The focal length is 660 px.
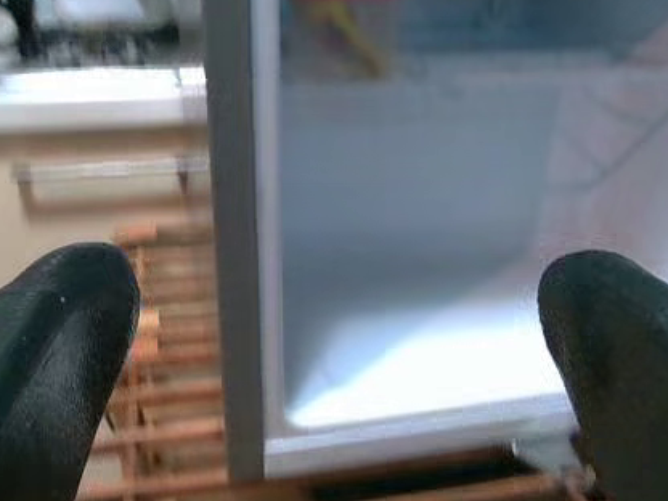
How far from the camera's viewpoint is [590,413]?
94mm

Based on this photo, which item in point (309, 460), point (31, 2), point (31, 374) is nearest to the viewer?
point (31, 374)

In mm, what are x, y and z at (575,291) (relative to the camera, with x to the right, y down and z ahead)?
(34, 6, 95)

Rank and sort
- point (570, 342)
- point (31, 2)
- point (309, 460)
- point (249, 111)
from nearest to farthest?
1. point (570, 342)
2. point (249, 111)
3. point (309, 460)
4. point (31, 2)

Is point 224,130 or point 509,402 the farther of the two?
point 509,402

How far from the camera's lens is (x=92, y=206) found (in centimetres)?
76.5

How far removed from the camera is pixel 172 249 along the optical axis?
2.452 ft

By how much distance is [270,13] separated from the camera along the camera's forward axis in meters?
0.30

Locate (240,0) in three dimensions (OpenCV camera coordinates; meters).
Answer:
(-0.043, -0.115, 0.296)

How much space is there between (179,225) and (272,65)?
505mm

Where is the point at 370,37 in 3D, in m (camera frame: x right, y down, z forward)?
(0.025, -0.145, 0.445)

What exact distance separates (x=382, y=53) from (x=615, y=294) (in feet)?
1.30

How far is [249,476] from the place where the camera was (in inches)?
16.51

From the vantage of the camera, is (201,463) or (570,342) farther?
(201,463)

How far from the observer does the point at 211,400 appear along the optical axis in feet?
1.66

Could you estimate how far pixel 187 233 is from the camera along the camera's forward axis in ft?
2.53

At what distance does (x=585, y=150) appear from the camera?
60.1 centimetres

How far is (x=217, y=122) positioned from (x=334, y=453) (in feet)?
0.74

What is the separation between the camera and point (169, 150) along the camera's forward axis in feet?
2.49

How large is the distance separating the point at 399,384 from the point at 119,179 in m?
0.45

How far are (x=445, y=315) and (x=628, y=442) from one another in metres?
0.47

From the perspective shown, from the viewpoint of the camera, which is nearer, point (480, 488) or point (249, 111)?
point (249, 111)

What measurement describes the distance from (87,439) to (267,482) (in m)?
0.37
